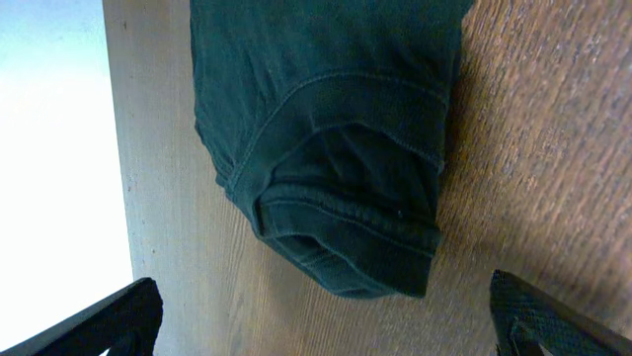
camera-to-surface at <402, 210> distance	3.8 inches
viewer distance to the surface at <139, 166>	17.7 inches
distance between the surface at <60, 115> and the surface at <139, 166>	6.2 inches
further back: the surface at <502, 21> or the surface at <60, 115>	the surface at <60, 115>
the surface at <473, 278> / the surface at <502, 21> distance	3.4 inches
